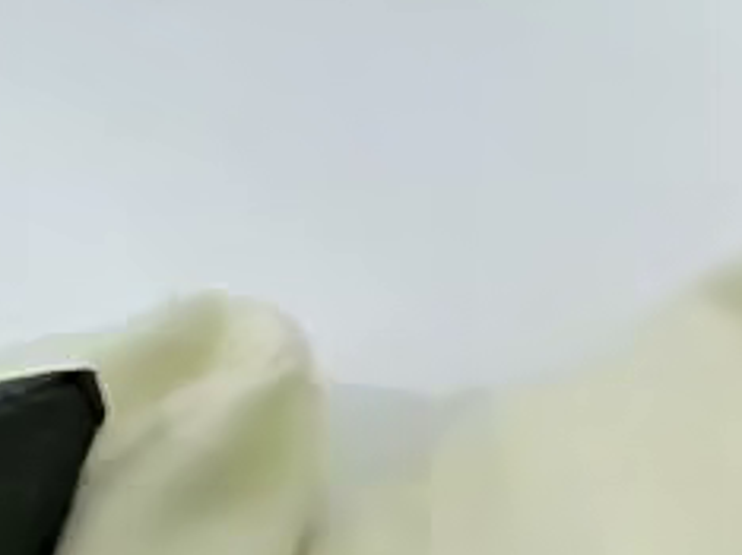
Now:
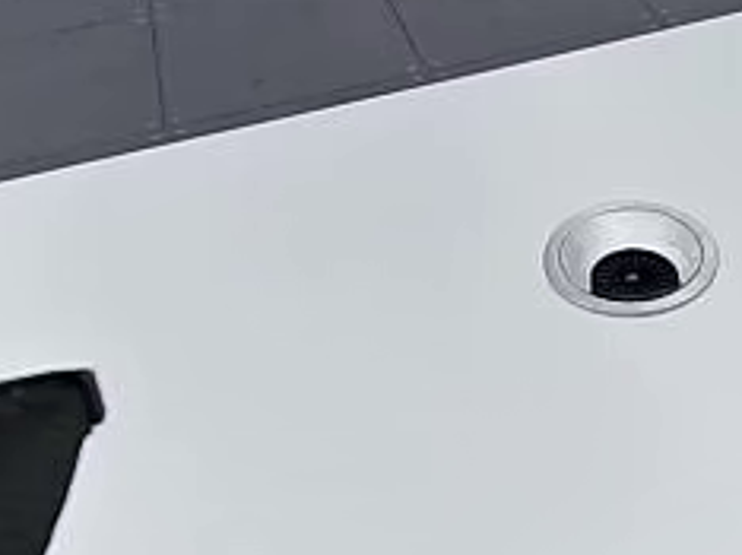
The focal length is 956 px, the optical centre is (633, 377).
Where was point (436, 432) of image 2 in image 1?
[438, 57]
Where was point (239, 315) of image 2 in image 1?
[165, 19]
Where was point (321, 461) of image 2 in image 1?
[296, 147]
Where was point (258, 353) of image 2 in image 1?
[195, 52]
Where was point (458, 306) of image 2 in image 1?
out of view
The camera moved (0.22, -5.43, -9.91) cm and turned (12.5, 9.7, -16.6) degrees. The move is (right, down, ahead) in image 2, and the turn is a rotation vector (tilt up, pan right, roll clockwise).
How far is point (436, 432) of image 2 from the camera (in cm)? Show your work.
Same point in image 1: (438, 57)
Lens distortion: small
Corrected for the turn = (438, 57) rotated by (-12.5, -9.7, 16.6) degrees = (350, 202)
Parallax in y = 202 - 432 = -230 px
Pixels from centre = 202 - 377 = -175 px
Depth = (focal length · move down - pixels from centre · move ahead) / parallax = (956 · (-5.43) - (-175) · (-9.91)) / (-230) = (-5191.08 - 1734.25) / (-230) = -6925.33 / (-230) = 30.1 cm
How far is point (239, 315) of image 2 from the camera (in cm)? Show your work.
Same point in image 1: (165, 19)
Lens distortion: small
Corrected for the turn = (165, 19) rotated by (-12.5, -9.7, 16.6) degrees = (90, 77)
Parallax in y = 77 - 315 = -238 px
Pixels from centre = 77 - 377 = -300 px
Depth = (focal length · move down - pixels from centre · move ahead) / parallax = (956 · (-5.43) - (-300) · (-9.91)) / (-238) = (-5191.08 - 2973) / (-238) = -8164.08 / (-238) = 34.3 cm
